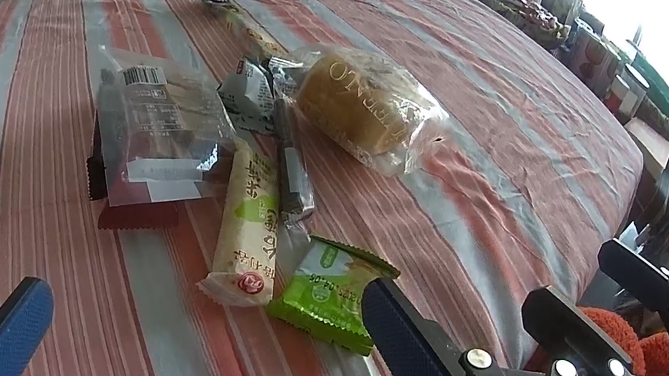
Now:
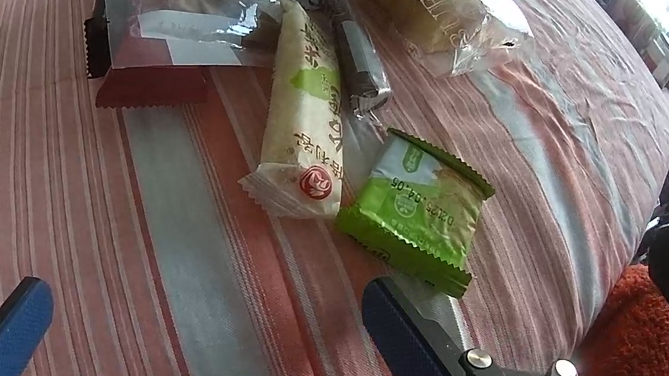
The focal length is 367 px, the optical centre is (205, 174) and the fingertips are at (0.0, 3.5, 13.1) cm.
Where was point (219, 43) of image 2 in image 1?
[186, 181]
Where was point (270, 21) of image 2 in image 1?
[227, 155]
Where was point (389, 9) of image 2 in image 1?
[339, 121]
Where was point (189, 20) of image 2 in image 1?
[164, 165]
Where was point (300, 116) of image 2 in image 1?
[240, 238]
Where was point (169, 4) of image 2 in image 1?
[149, 151]
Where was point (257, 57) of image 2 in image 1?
[217, 186]
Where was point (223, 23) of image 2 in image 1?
[189, 164]
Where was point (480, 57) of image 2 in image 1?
[417, 155]
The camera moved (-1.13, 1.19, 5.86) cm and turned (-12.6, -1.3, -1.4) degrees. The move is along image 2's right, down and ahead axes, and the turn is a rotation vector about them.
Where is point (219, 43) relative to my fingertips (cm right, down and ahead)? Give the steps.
In image 1: (186, 181)
Lens distortion: too large to triangulate
Depth by eye ≈ 14.2 cm
Right of the camera ≈ 0.6 cm
Down from the camera ≈ -5.3 cm
Offset = (right, down, depth) - fingertips = (0.6, -5.3, 14.2) - (0.0, 3.5, 13.1) = (0.6, -8.8, 1.1) cm
Between the fingers? no
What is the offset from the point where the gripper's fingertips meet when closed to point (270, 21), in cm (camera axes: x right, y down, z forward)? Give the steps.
In image 1: (227, 155)
Lens distortion: too large to triangulate
Depth by eye ≈ 15.4 cm
Right of the camera ≈ 3.0 cm
Down from the camera ≈ -7.0 cm
Offset = (right, down, depth) - fingertips = (3.0, -7.0, 15.4) - (0.0, 3.5, 13.1) = (3.0, -10.5, 2.3) cm
Between the fingers? no
